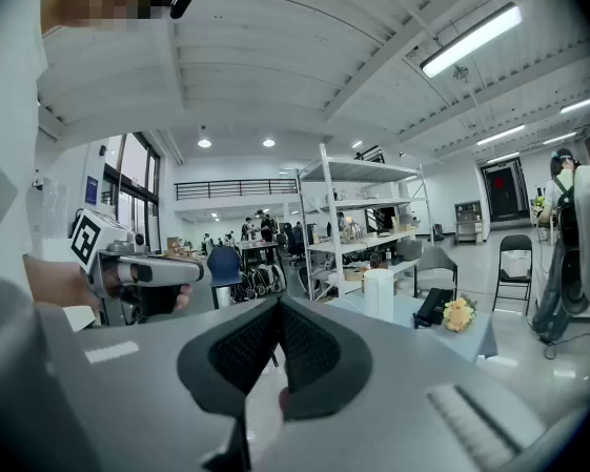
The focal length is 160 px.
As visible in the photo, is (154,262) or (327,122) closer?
(154,262)

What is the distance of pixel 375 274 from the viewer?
2.274 feet

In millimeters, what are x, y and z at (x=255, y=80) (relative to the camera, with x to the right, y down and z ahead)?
(-408, -1703, 1245)

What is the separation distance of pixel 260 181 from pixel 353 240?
22.725 feet

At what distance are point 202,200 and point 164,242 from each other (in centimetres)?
255.4

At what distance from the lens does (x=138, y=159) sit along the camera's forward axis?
3.311 m

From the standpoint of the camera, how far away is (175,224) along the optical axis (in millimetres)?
5907

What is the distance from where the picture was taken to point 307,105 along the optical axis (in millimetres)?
1806

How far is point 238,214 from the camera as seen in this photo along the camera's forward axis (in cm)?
746.3

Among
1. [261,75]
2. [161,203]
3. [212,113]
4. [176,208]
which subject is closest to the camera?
[261,75]

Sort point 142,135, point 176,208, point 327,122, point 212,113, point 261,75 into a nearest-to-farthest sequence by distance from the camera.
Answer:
point 261,75 < point 212,113 < point 327,122 < point 142,135 < point 176,208

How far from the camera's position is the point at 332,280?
1.578 metres

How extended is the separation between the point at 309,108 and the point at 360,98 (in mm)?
745

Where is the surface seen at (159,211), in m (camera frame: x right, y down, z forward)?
(-5.286, -0.847, 4.936)

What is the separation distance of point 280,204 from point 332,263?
5.963 metres

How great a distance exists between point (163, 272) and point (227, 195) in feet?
25.371

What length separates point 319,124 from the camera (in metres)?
1.955

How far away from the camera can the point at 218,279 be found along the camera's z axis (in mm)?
1941

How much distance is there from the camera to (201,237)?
6.936 meters

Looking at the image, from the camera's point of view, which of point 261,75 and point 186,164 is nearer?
point 261,75

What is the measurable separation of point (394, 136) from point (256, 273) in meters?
3.766

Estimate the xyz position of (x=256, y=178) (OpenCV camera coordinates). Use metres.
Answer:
(-1.915, -2.866, 7.407)
